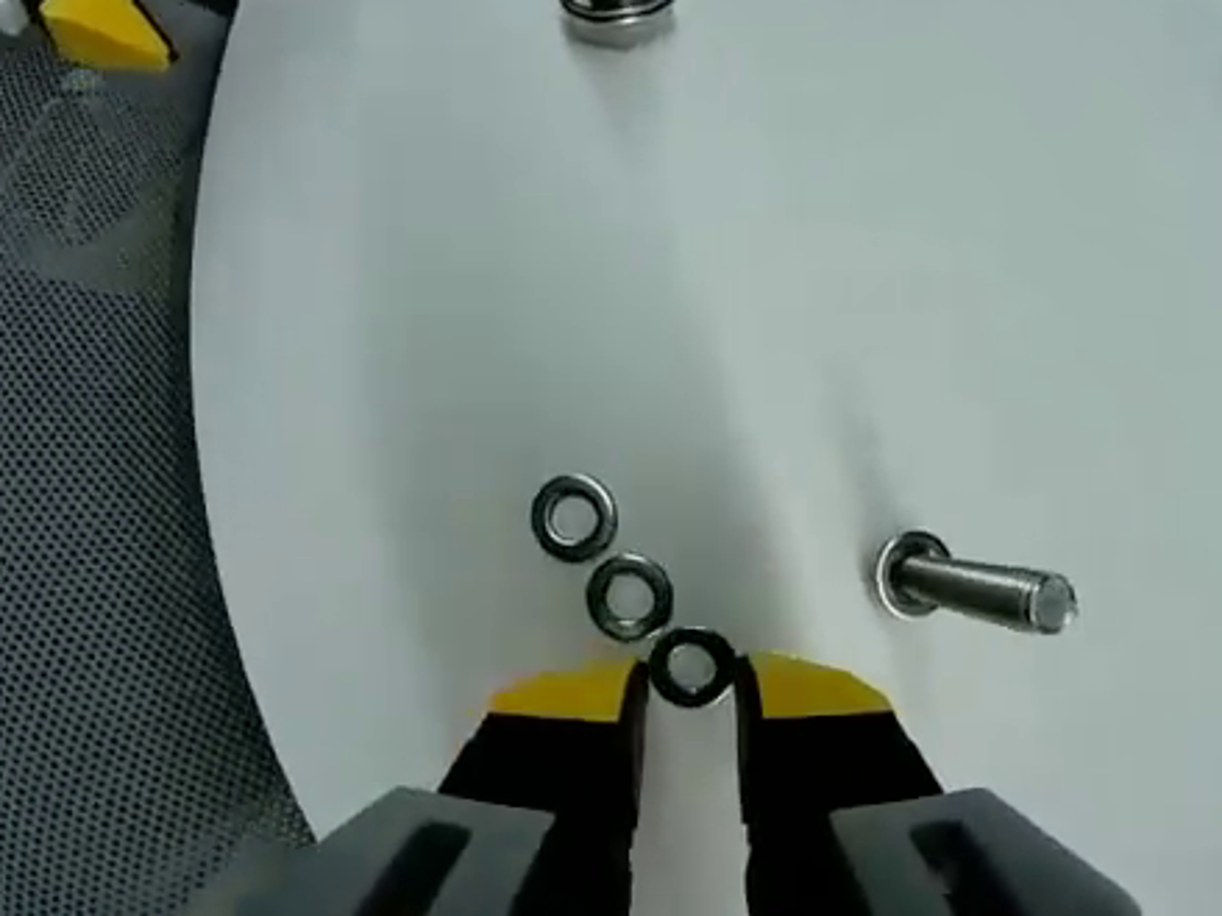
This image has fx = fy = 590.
Query: How wide is the washer at [563, 488], so I know how far to open the claw?
Result: 2.0 centimeters, roughly.
